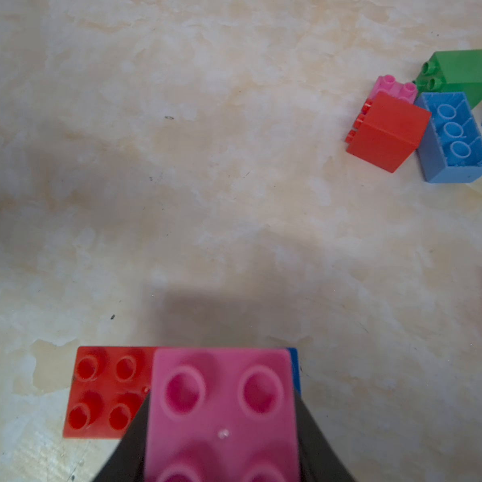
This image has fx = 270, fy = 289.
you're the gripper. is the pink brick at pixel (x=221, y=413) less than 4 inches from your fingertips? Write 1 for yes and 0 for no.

1

